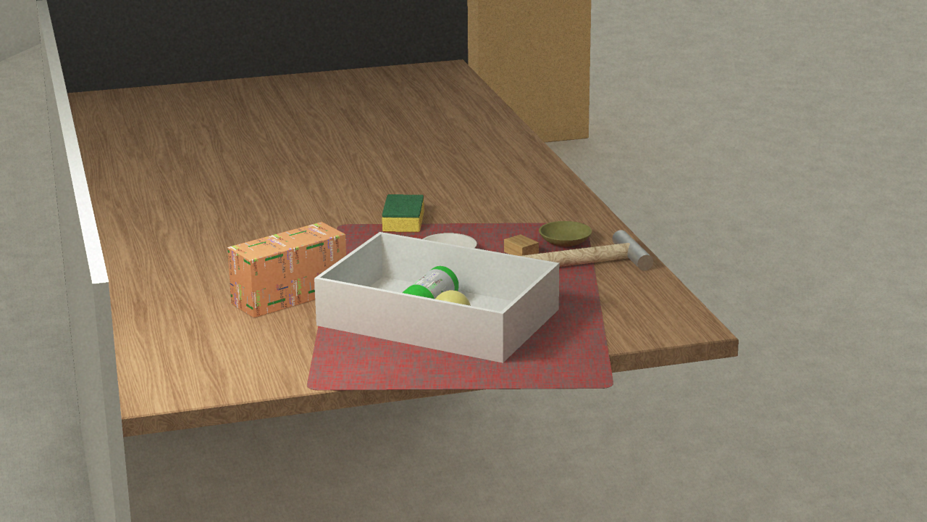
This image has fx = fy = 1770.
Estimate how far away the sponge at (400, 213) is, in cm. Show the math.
Actual size ≈ 6.7 cm
Edges: (382, 213), (423, 213)
Apparent size = 423 − 382 = 41 px
Depth = focal length × actual size ÷ apparent size = 1770 × 6.7 ÷ 41 = 289.2 cm
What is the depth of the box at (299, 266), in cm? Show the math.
Actual size ≈ 18.0 cm
Edges: (230, 285), (345, 254)
Apparent size = √((345 − 230)² + (285 − 254)²) = 119 px
Depth = focal length × actual size ÷ apparent size = 1770 × 18.0 ÷ 119 = 267.7 cm
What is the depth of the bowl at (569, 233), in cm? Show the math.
Actual size ≈ 8.1 cm
Edges: (540, 233), (590, 233)
Apparent size = 590 − 540 = 50 px
Depth = focal length × actual size ÷ apparent size = 1770 × 8.1 ÷ 50 = 286.7 cm
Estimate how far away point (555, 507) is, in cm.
359.9
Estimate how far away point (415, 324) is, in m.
2.508
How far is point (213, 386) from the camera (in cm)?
240.7
